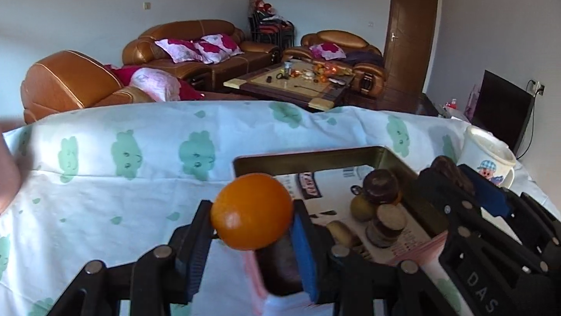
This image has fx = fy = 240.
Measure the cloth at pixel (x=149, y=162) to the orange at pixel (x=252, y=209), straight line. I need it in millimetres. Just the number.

217

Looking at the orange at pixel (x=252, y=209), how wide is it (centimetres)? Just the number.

3.7

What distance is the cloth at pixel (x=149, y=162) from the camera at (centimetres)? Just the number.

27.3

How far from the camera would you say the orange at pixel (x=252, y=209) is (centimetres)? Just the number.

9.7

